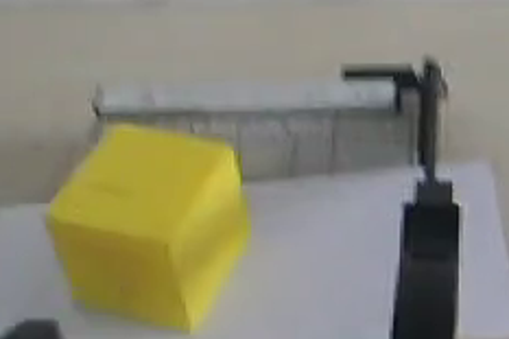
Which horizontal direction does the cube located at (149, 217) take toward the paper located at (309, 291) in this image, right or left? Right
The paper located at (309, 291) is the goal: which vertical direction on screen gets the cube located at (149, 217) there? Down
Fingers open to 0.05m. Is the cube located at (149, 217) too wide for them? Yes
